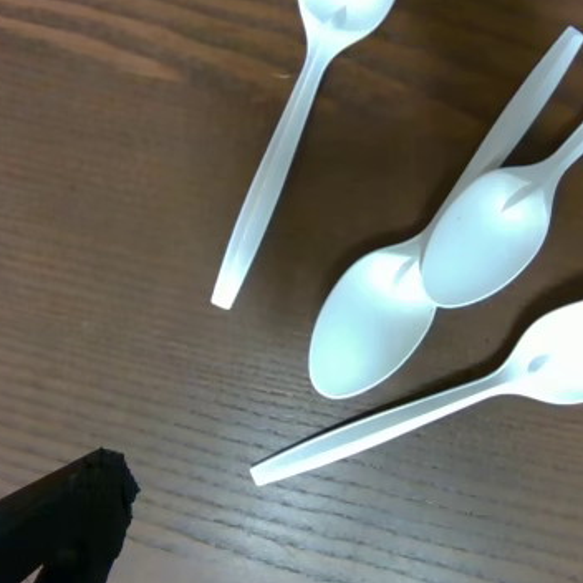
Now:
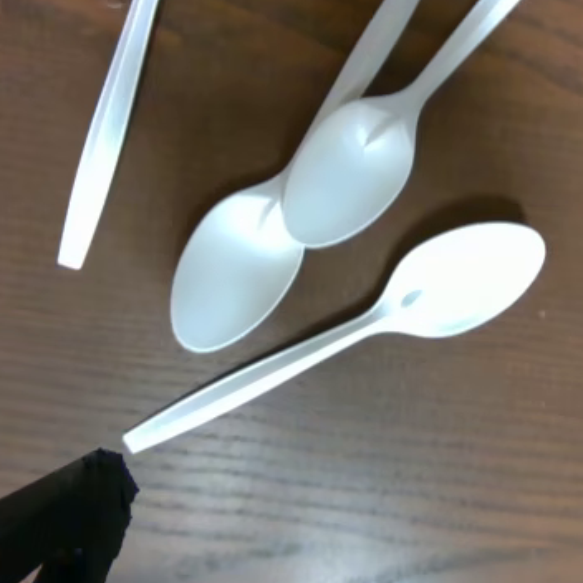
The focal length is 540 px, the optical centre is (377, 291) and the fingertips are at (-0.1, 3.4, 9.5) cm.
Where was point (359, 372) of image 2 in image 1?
[477, 430]
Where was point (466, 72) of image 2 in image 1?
out of view
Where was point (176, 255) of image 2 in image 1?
[317, 304]
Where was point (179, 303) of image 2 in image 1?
[317, 350]
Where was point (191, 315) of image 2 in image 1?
[326, 362]
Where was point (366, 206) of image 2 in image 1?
[500, 270]
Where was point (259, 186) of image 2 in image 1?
[399, 245]
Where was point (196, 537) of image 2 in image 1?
[306, 575]
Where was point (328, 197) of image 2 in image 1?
[464, 260]
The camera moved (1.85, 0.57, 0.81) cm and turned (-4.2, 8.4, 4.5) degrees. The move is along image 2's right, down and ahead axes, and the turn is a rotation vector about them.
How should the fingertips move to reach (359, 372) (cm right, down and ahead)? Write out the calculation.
Same point in image 1: (477, 430)
Lens distortion: small
With the camera's turn undone = (477, 430) rotated by (4.2, -8.4, -4.5) degrees = (405, 382)
Disparity in x = 405 − 359 = 46 px
Pixels from centre = 405 − 377 = 28 px
Depth = (focal length × move right − pixels from centre × move ahead) / disparity = (540 × 1.85 − 28 × 0.81) / 46 = (999 − 22.68) / 46 = 976.32 / 46 = 21.2 cm
Right of the camera = (x − centre x) × depth / focal length = (359 − 377) × 21.2 / 540 = -0.7 cm
Down from the camera = (y − centre y) × depth / focal length = (372 − 291) × 21.2 / 540 = 3.2 cm
Offset = (right, down, depth) − fingertips = (-0.7, 3.2, 21.2) − (-0.1, 3.4, 9.5) = (-0.6, -0.2, 11.7) cm
Between the fingers? no
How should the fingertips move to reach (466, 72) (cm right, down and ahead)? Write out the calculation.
Same point in image 1: out of view, so can't triangulate
Estimated depth ≈ 20.5 cm
Right of the camera = (x − centre x) × depth / focal length = (466 − 377) × 20.5 / 540 = 3.4 cm
Down from the camera = (y − centre y) × depth / focal length = (72 − 291) × 20.5 / 540 = -8.3 cm
Offset = (right, down, depth) − fingertips = (3.4, -8.3, 20.5) − (-0.1, 3.4, 9.5) = (3.5, -11.7, 11.0) cm
Between the fingers? no
